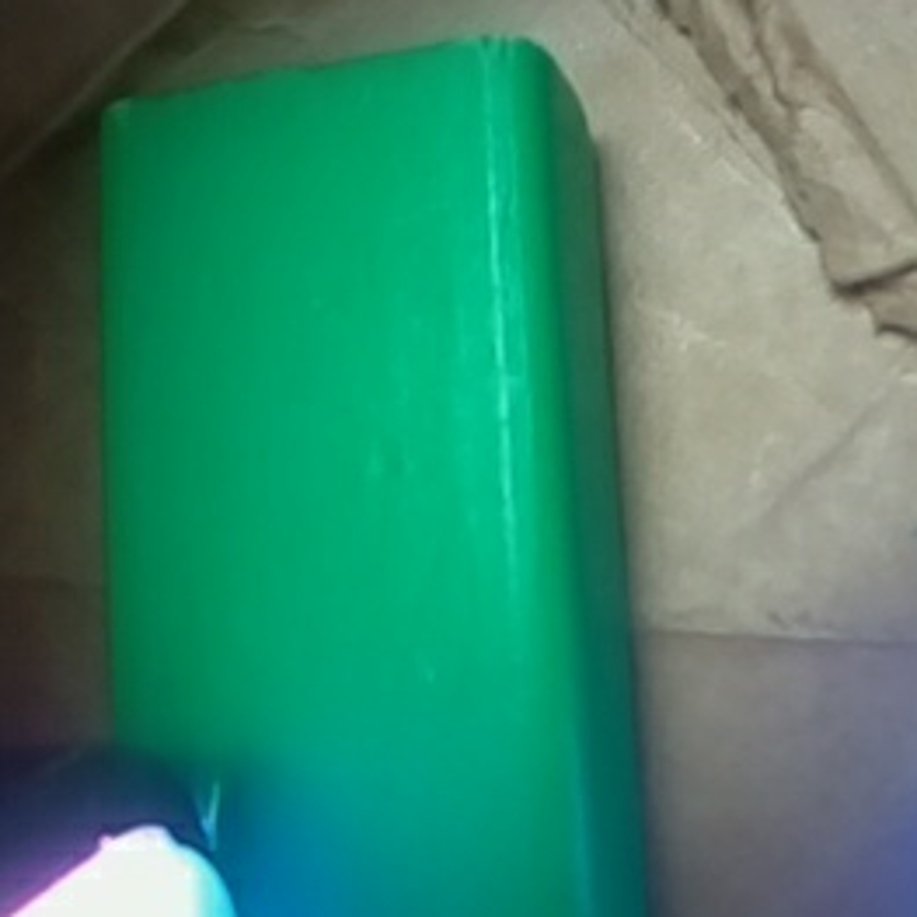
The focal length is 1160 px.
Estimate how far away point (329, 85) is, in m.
0.072
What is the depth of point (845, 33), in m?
0.080
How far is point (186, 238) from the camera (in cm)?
7.4
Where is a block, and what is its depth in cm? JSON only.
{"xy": [367, 580], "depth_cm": 6.9}
